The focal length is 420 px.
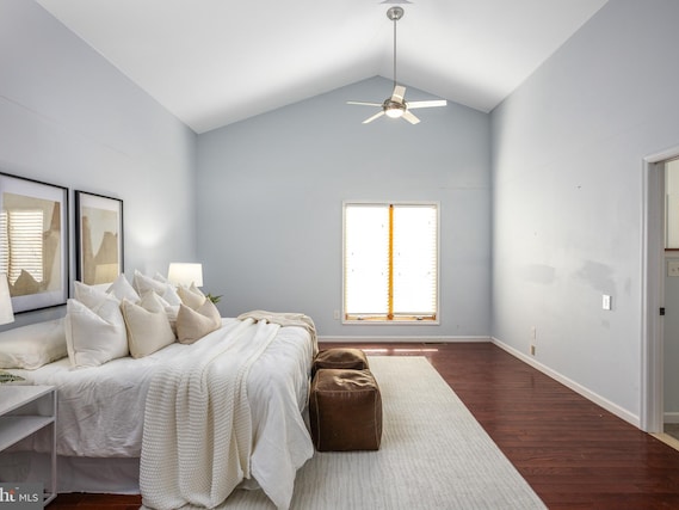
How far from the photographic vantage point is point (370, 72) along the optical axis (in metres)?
6.23

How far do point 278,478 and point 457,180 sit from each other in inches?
206

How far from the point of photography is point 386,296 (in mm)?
6479

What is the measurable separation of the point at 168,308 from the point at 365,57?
163 inches

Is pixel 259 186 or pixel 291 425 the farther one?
pixel 259 186

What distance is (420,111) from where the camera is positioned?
6.37 m

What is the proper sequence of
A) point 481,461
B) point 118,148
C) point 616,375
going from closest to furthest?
point 481,461
point 616,375
point 118,148

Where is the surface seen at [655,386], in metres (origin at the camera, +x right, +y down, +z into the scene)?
(2.41, 1.00, 3.17)

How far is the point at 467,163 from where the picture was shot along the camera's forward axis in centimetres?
640

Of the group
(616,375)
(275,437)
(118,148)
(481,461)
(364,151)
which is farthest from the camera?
(364,151)

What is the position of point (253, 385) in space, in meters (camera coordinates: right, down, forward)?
(-0.49, 0.75, 2.40)

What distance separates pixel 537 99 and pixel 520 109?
44 cm

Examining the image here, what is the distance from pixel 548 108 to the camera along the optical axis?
4639 millimetres

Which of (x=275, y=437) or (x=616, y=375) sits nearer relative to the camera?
(x=275, y=437)

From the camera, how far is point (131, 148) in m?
4.45

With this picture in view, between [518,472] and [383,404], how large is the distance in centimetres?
135

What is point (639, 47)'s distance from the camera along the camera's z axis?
3.24 meters

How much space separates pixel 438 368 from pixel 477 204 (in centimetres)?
274

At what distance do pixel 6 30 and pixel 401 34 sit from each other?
3842 millimetres

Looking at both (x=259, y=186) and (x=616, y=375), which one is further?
(x=259, y=186)

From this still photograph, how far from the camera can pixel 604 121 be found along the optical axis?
3684 millimetres

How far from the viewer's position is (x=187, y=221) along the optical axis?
6044mm

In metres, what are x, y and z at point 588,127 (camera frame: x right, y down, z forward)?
(2.34, -1.20, 3.90)
